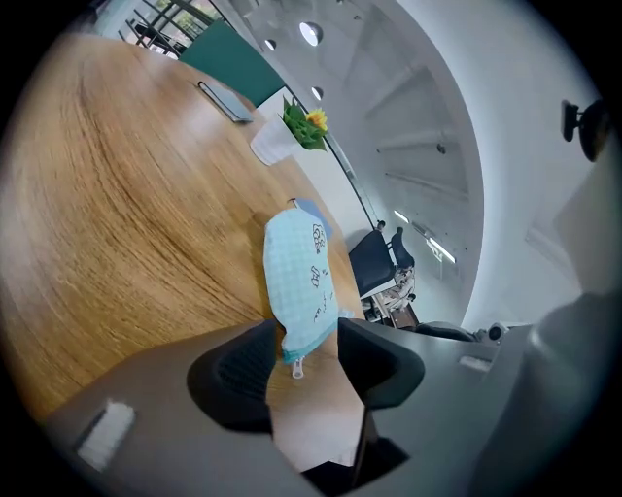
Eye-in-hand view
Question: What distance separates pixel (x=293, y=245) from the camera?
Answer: About 16.0 centimetres from the camera.

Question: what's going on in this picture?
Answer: a gripper is reaching toward a light blue pouch on a table, with a yellow flower in a white pot further back and an office-like room beyond.

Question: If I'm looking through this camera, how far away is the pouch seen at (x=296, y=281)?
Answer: Depth: 14.4 centimetres.

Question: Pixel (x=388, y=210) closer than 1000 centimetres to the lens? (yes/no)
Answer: Yes.

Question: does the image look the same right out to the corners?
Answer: no, the corners go black and the view is curved like a fisheye lens.

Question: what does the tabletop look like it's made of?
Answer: it looks like wood, or a wood-grain finish.

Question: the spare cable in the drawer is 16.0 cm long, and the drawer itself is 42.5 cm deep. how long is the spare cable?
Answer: the spare cable is 16.0 cm long.

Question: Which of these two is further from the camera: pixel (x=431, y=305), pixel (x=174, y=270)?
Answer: The more distant is pixel (x=431, y=305).

